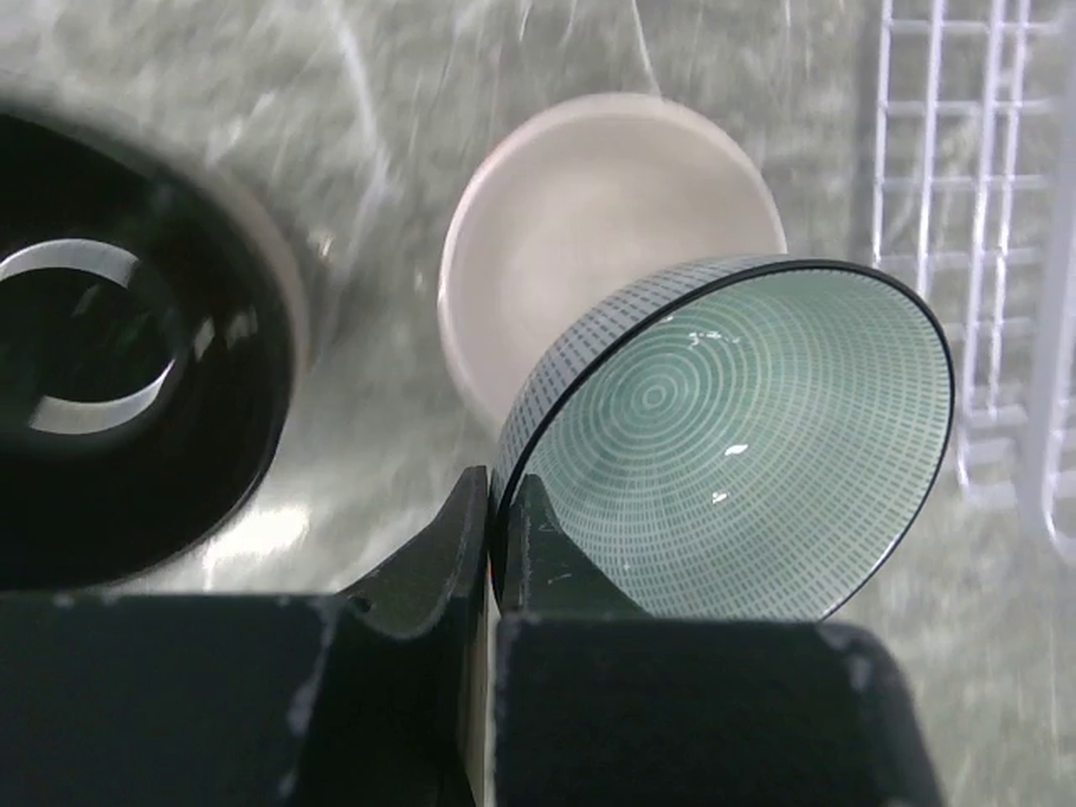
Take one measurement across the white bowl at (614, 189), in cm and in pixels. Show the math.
True size: about 10.7 cm
Edge pixels: (439, 322), (730, 140)
Size in pixels = sqrt((730 - 439)^2 + (322 - 140)^2) = 343 px
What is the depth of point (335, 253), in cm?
24.3
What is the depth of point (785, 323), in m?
0.162
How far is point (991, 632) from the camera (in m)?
0.359
